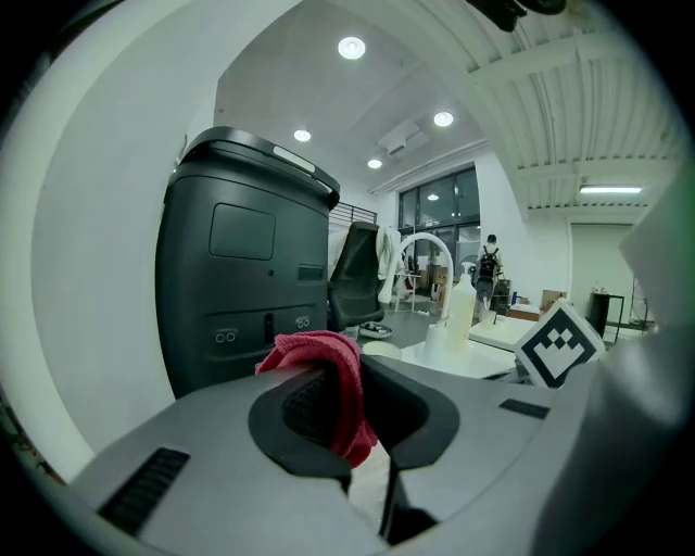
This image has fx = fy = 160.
How far does the red cloth near (344, 371) lie from the point of view of this shot (feet)?
0.3
Could you estimate how far pixel (396, 315) is from the camera (feet)?
10.2
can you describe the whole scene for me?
it's a fisheye view from a gripper inside a white-walled indoor space, with a red cloth held between its dark jaws. a big dark machine-like box and a black chair stand behind it, and there's a white curved faucet-like shape near a pale bottle. further back, someone with a backpack is standing near some large windows.
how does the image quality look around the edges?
warped by the fisheye lens, with dark corners
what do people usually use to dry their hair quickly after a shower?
a hair dryer
Give the 3D distance separating the red cloth near (344, 371) and pixel (229, 238). (in feet)
1.3
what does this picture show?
a gripper holding a piece of red fabric in a bright indoor room with a large dark box-like object, a chair and a person in the background.
Please tell me the depth of pixel (393, 168) as seen from the camera. (in feet)
20.5
